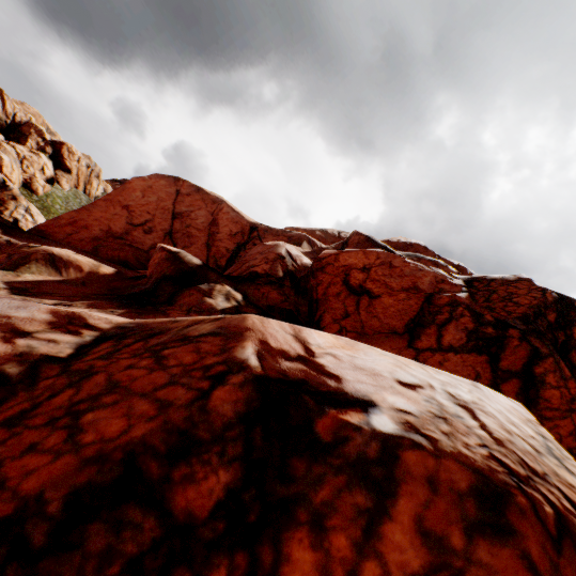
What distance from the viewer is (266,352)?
16.2 feet

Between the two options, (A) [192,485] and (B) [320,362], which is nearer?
(A) [192,485]

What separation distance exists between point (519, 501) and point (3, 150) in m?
52.0

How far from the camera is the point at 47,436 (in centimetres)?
382

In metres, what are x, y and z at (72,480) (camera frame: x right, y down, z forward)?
(-2.02, 1.81, 3.27)

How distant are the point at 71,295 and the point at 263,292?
8.11 meters

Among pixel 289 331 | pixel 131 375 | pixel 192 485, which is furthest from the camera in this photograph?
pixel 289 331

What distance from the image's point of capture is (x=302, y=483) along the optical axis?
3.68 metres

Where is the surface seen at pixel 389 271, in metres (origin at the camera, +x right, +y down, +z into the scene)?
(4.51, -0.70, 14.98)

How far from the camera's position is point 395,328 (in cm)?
1396

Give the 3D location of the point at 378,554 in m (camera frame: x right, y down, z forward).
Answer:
(0.90, 2.61, 3.34)

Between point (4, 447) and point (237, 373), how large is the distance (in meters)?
2.59

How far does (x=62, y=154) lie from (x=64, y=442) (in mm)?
61721

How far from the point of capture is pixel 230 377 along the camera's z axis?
421 centimetres

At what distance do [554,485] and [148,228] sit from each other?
28.3 metres

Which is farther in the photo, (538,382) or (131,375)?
(538,382)

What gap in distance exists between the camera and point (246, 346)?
4853mm

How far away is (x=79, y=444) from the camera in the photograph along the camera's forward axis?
3608 millimetres

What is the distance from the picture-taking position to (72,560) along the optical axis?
9.70 ft

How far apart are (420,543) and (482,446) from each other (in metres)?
1.58

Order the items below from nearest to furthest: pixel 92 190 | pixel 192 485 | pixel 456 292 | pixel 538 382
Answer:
pixel 192 485 < pixel 538 382 < pixel 456 292 < pixel 92 190

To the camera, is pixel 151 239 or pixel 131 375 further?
pixel 151 239

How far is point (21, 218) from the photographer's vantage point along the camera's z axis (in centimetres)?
2660
